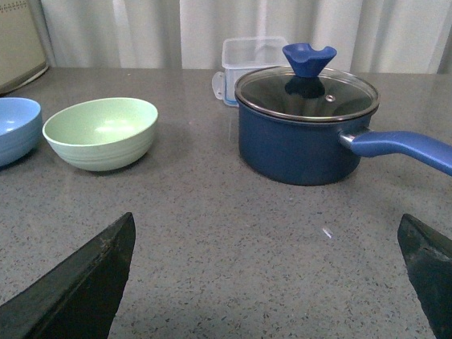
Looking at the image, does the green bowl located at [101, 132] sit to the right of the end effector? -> No.
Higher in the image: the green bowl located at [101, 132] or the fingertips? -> The green bowl located at [101, 132].
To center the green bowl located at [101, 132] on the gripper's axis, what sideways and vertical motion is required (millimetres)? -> Left 189 mm, down 126 mm.
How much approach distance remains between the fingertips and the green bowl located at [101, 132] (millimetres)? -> Approx. 309 mm.
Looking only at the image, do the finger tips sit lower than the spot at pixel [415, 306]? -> No.
